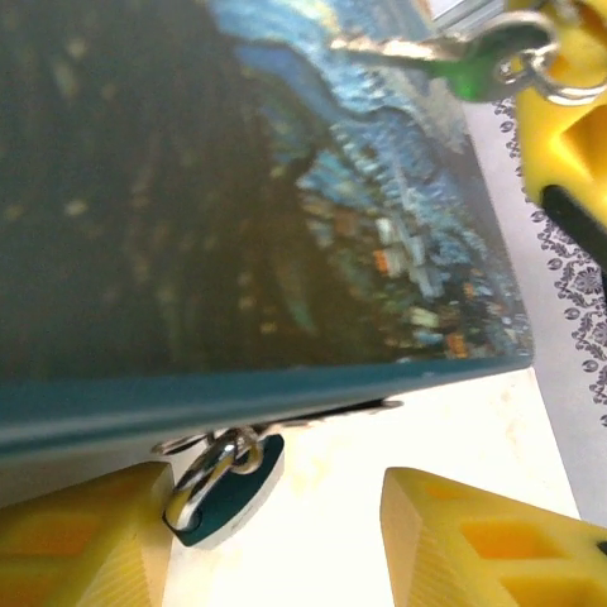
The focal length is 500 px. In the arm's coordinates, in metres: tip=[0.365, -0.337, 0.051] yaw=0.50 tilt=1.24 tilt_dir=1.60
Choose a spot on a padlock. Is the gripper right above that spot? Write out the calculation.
Padlock: at (247, 497)
Going straight down, the gripper lands at: (238, 495)
Offset right in the image ≈ 0.002 m
Offset up in the image ≈ 0.000 m
Image right, in the arm's axes = (cos(yaw), sin(yaw)) = (cos(0.50), sin(0.50)) = (0.878, 0.479)
Image up, in the arm's axes = (-sin(yaw), cos(yaw)) = (-0.479, 0.878)
Move = offset right · image right + offset up · image up = 0.002 · (0.878, 0.479) + 0.000 · (-0.479, 0.878) = (0.002, 0.001) m
Goal = tip + move = (0.365, -0.337) + (0.002, 0.001) = (0.367, -0.336) m
Distance to move = √(0.002² + 0.001²) = 0.002 m
Lined up (within 0.02 m)? 0.002 < 0.02, so yes
